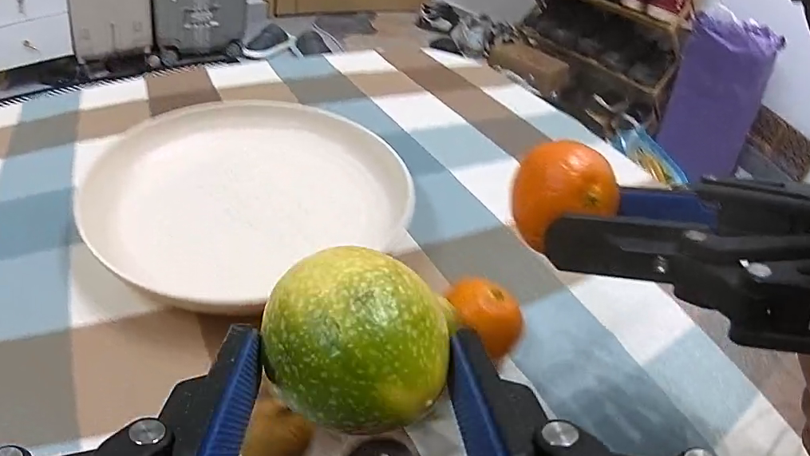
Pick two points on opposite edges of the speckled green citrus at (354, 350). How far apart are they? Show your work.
True span ≈ 4.6 cm
Endpoints: (338, 432), (374, 249)
Span in the image = √((374 - 338)² + (432 - 249)²) = 187 px
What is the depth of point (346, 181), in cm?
39.4
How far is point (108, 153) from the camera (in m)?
0.353
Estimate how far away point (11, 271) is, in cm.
28.3
